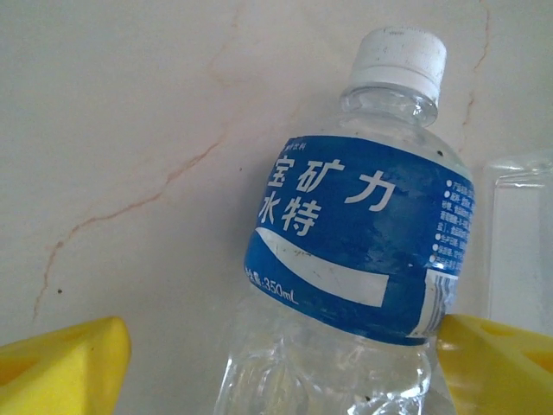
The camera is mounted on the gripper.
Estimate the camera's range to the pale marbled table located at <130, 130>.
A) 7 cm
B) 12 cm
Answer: B
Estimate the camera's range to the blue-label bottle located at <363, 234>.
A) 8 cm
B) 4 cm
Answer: A
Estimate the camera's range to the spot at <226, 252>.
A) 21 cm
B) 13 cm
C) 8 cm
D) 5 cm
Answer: B
